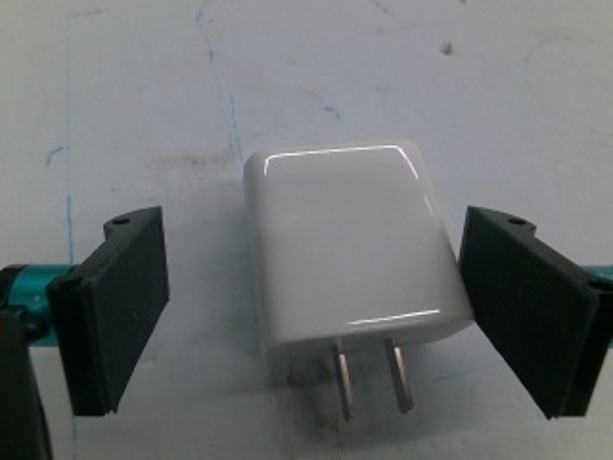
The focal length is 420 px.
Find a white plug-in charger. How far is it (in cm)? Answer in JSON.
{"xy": [359, 280], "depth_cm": 9.5}
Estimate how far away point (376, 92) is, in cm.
14.9
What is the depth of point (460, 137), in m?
0.142
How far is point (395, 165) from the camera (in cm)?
9.9
